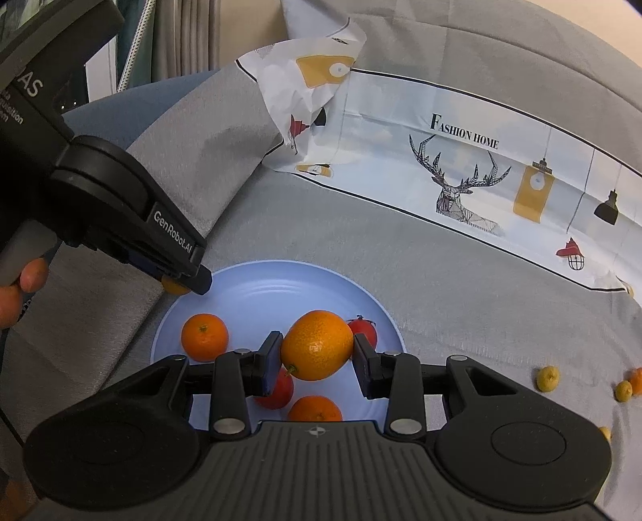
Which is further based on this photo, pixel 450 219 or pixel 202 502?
pixel 450 219

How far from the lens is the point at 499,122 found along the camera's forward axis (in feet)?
1.286

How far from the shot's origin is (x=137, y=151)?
23.2 centimetres

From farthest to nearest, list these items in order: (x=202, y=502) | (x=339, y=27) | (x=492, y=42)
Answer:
(x=339, y=27) → (x=492, y=42) → (x=202, y=502)

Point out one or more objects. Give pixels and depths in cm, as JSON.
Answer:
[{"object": "oval orange fruit", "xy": [317, 343], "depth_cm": 12.0}, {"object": "tangerine", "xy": [205, 336], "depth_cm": 20.4}, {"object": "plate", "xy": [260, 292], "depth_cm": 26.9}]

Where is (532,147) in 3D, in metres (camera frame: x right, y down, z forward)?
(0.358, -0.203, 0.381)

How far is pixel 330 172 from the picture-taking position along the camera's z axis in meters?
0.471

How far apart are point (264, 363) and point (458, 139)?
0.494m

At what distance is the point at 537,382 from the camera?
22.0cm

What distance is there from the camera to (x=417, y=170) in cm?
49.6

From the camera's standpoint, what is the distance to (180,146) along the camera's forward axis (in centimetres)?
25.7

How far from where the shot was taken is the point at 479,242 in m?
0.381

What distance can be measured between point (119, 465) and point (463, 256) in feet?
1.277

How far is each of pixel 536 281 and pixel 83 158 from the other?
1.499 feet

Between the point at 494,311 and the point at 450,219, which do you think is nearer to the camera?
the point at 494,311

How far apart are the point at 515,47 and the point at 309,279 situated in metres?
0.508

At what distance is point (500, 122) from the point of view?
0.391 m

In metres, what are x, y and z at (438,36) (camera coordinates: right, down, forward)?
(0.203, -0.395, 0.366)
